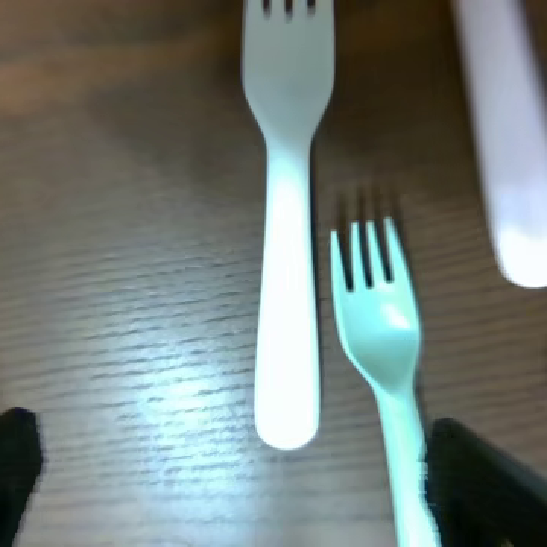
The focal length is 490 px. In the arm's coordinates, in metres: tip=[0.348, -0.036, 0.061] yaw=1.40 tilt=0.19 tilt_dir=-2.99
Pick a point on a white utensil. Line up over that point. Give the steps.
White utensil: pixel (529, 202)
Spot straight below the gripper: (243, 321)
Gap right in the image ≈ 0.084 m
Gap up in the image ≈ 0.041 m
Image right, in the arm's axes = (cos(yaw), sin(yaw)) = (cos(1.40), sin(1.40)) = (0.170, 0.985)
Image up, in the arm's axes = (-sin(yaw), cos(yaw)) = (-0.985, 0.170)
Move = gap right × image right + gap up × image up = 0.084 × (0.170, 0.985) + 0.041 × (-0.985, 0.170) = (-0.026, 0.090) m
Target = tip + move = (0.348, -0.036) + (-0.026, 0.090) = (0.322, 0.054) m
Length of the move = √((-0.026)² + 0.090²) = 0.094 m
Lined up before the move (within 0.02 m)? 0.094 ≥ 0.02, so no
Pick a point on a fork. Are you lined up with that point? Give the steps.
Fork: pixel (289, 28)
Spot straight below the gripper: (243, 321)
Gap right in the image ≈ 0.012 m
Gap up in the image ≈ 0.090 m
Image right, in the arm's axes = (cos(yaw), sin(yaw)) = (cos(1.40), sin(1.40)) = (0.170, 0.985)
Image up, in the arm's axes = (-sin(yaw), cos(yaw)) = (-0.985, 0.170)
Move = gap right × image right + gap up × image up = 0.012 × (0.170, 0.985) + 0.090 × (-0.985, 0.170) = (-0.087, 0.027) m
Target = tip + move = (0.348, -0.036) + (-0.087, 0.027) = (0.261, -0.009) m
Length of the move = √((-0.087)² + 0.027²) = 0.091 m
Lined up (within 0.02 m)? 0.091 ≥ 0.02, so no
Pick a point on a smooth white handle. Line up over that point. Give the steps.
Smooth white handle: pixel (286, 366)
Spot straight below the gripper: (243, 321)
Gap right in the image ≈ 0.014 m
Gap up in the image ≈ -0.016 m
Image right, in the arm's axes = (cos(yaw), sin(yaw)) = (cos(1.40), sin(1.40)) = (0.170, 0.985)
Image up, in the arm's axes = (-sin(yaw), cos(yaw)) = (-0.985, 0.170)
Move = gap right × image right + gap up × image up = 0.014 × (0.170, 0.985) + (-0.016) × (-0.985, 0.170) = (0.018, 0.011) m
Target = tip + move = (0.348, -0.036) + (0.018, 0.011) = (0.366, -0.025) m
Length of the move = √(0.018² + 0.011²) = 0.021 m
Lined up before the move (within 0.02 m)? 0.021 ≥ 0.02, so no
